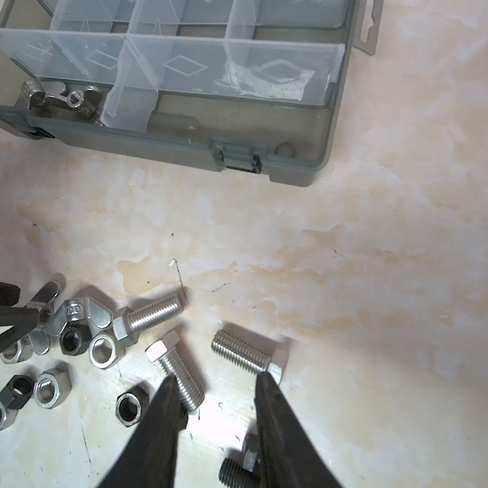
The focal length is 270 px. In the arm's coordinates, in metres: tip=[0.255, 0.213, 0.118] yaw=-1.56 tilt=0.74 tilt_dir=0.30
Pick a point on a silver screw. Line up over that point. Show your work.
Silver screw: pixel (228, 346)
Spot straight below the gripper: (250, 346)
Gap right in the image ≈ -0.015 m
Gap up in the image ≈ 0.000 m
Image right, in the arm's axes = (cos(yaw), sin(yaw)) = (cos(-1.56), sin(-1.56)) = (0.011, -1.000)
Image up, in the arm's axes = (-sin(yaw), cos(yaw)) = (1.000, 0.011)
Move = gap right × image right + gap up × image up = -0.015 × (0.011, -1.000) + 0.000 × (1.000, 0.011) = (0.000, 0.015) m
Target = tip + move = (0.255, 0.213) + (0.000, 0.015) = (0.255, 0.228) m
Length of the move = √(0.000² + 0.015²) = 0.015 m
Lined up to begin with (within 0.02 m)? 0.015 < 0.02, so yes
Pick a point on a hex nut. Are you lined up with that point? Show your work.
Hex nut: pixel (17, 392)
Spot straight below the gripper: (250, 346)
Gap right in the image ≈ -0.183 m
Gap up in the image ≈ -0.035 m
Image right, in the arm's axes = (cos(yaw), sin(yaw)) = (cos(-1.56), sin(-1.56)) = (0.011, -1.000)
Image up, in the arm's axes = (-sin(yaw), cos(yaw)) = (1.000, 0.011)
Move = gap right × image right + gap up × image up = -0.183 × (0.011, -1.000) + (-0.035) × (1.000, 0.011) = (-0.037, 0.183) m
Target = tip + move = (0.255, 0.213) + (-0.037, 0.183) = (0.218, 0.396) m
Length of the move = √((-0.037)² + 0.183²) = 0.187 m
Lined up (within 0.02 m)? 0.187 ≥ 0.02, so no
